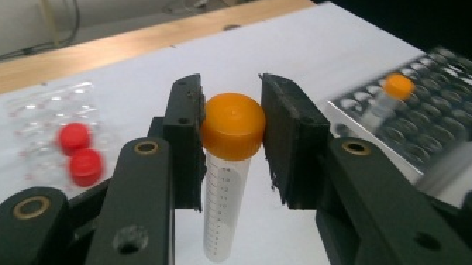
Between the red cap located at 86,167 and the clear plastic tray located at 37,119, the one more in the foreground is the red cap.
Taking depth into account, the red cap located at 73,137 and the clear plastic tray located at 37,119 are 0.107 m apart.
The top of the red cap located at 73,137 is 0.127 m above the table.
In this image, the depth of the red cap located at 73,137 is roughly 0.190 m.
